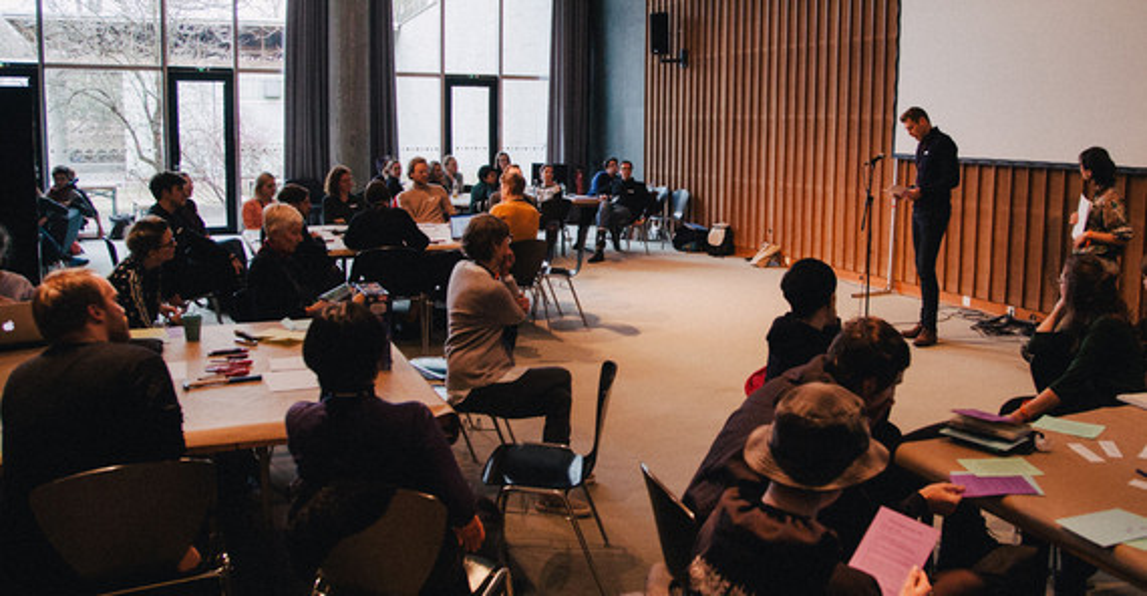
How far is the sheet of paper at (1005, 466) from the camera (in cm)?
286.1
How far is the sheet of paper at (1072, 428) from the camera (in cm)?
321.9
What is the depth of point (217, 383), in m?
3.663
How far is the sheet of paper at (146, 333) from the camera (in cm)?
433.6
